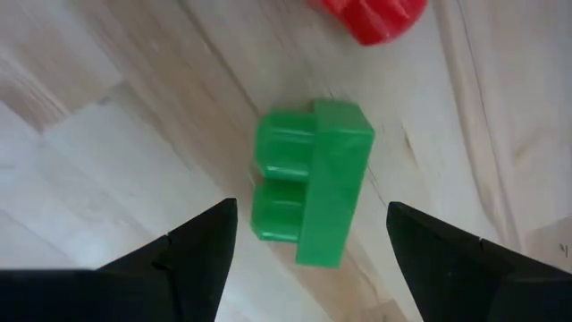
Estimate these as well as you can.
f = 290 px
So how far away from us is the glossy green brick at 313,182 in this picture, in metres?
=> 0.102
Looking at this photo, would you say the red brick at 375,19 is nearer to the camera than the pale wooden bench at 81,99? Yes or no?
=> Yes.
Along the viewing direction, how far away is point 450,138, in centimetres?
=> 13.6
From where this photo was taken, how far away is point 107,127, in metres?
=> 0.117
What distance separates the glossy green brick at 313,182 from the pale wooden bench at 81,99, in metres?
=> 0.094
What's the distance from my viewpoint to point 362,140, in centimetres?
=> 9.5
